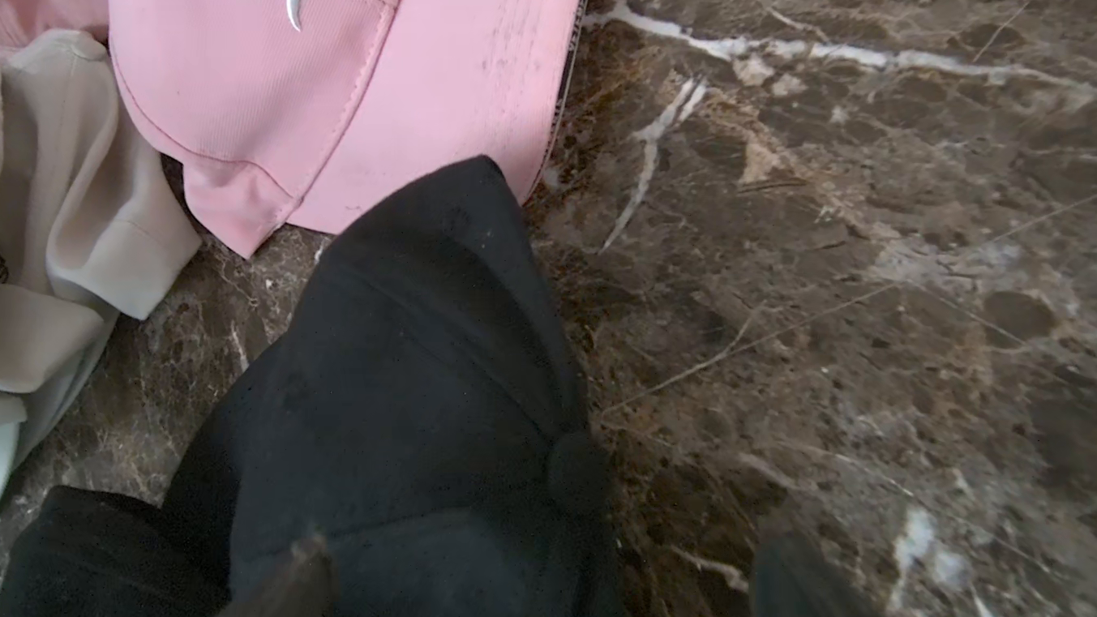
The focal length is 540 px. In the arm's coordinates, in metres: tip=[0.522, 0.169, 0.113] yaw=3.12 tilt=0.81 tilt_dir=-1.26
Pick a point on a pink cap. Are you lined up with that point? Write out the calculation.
Pink cap: at (339, 53)
Where the gripper would land if it went straight down: (642, 500)
Gap right in the picture ≈ -0.100 m
Gap up in the picture ≈ 0.150 m
Picture right, in the arm's axes = (cos(yaw), sin(yaw)) = (cos(3.12), sin(3.12)) = (-1.000, 0.022)
Picture up, in the arm's axes = (-sin(yaw), cos(yaw)) = (-0.022, -1.000)
Move = gap right · picture right + gap up · picture up = -0.100 · (-1.000, 0.022) + 0.150 · (-0.022, -1.000) = (0.097, -0.152) m
Target = tip + move = (0.522, 0.169) + (0.097, -0.152) = (0.619, 0.017) m
Length of the move = √(0.097² + (-0.152)²) = 0.180 m
Lined up (within 0.02 m)? 0.180 ≥ 0.02, so no
